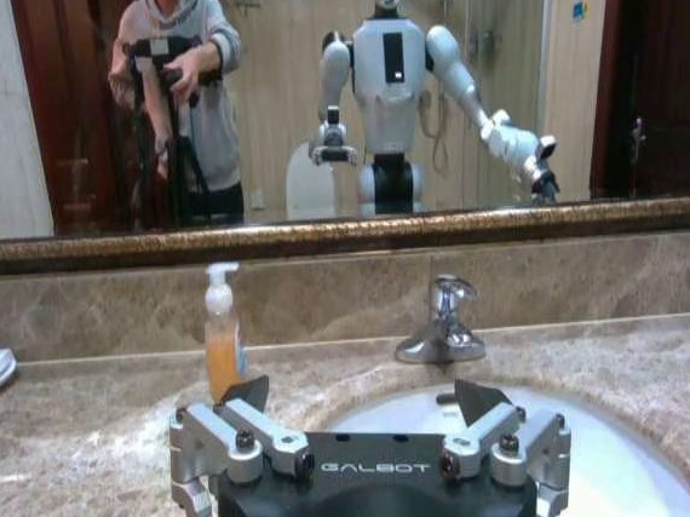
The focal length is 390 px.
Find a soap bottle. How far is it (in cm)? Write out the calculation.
Position in the image: (225, 366)
Opposite edges: (205, 333), (239, 332)
Apparent size = sqrt((239 - 205)^2 + (333 - 332)^2) = 34 px
Actual size: about 4.7 cm
Depth = focal length * actual size / apparent size = 390 * 4.7 / 34 = 53.9 cm
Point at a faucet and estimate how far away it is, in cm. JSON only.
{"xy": [443, 339], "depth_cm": 66.0}
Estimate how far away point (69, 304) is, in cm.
65.2
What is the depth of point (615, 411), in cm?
54.6
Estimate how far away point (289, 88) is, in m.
2.415
